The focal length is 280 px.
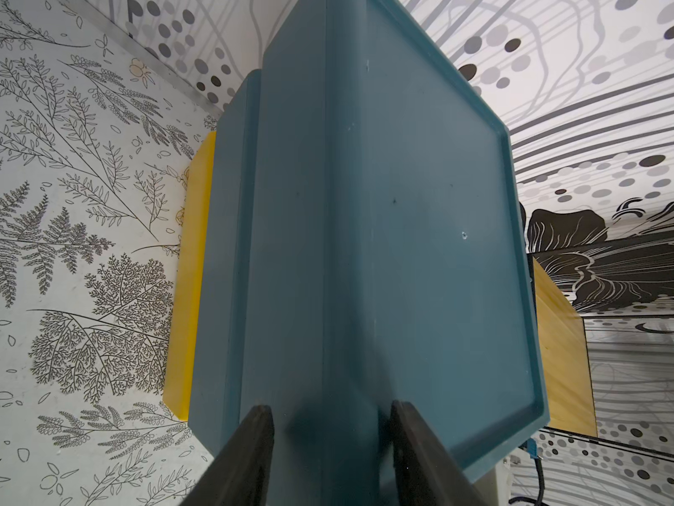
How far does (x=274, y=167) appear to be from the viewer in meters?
0.13

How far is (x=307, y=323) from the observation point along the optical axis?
0.303ft

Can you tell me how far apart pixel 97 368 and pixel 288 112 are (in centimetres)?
22.8

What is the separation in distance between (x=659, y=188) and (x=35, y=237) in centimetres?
59.7

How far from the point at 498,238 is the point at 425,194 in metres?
0.09

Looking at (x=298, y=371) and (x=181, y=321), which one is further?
(x=181, y=321)

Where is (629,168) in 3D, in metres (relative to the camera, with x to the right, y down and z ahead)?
(0.315, -0.086, 0.317)

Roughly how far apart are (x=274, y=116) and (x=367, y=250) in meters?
0.09

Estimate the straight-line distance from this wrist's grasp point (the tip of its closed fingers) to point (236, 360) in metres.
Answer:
0.06

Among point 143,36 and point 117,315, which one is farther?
point 143,36

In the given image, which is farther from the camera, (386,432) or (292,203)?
(292,203)

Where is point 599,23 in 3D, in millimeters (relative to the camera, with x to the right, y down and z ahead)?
(200, -164, 223)

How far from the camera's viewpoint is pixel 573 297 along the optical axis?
562mm

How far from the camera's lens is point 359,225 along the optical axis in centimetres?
9.5

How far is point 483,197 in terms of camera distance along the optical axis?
0.630ft

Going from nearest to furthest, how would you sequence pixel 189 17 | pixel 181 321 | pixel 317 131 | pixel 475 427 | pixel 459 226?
pixel 317 131 → pixel 475 427 → pixel 459 226 → pixel 181 321 → pixel 189 17

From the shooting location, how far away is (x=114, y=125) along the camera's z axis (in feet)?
0.78

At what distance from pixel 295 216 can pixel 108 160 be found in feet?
0.72

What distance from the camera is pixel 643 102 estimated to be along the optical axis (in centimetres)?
26.3

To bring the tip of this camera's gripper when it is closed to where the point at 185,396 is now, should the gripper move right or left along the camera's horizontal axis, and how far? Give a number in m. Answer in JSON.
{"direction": "left", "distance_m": 0.098}

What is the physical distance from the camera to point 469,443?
0.435ft

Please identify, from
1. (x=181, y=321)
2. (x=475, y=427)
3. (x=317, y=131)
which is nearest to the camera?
(x=317, y=131)

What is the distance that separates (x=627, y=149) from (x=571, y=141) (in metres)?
0.05

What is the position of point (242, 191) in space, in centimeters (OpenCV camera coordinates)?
(-5.3, -3.2, 15.6)

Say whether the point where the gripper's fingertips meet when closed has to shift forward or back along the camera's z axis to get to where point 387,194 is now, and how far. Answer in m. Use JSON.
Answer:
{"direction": "forward", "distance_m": 0.027}

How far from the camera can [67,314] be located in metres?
0.20

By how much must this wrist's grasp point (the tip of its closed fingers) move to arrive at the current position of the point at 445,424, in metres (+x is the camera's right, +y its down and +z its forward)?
(0.049, 0.017, 0.027)
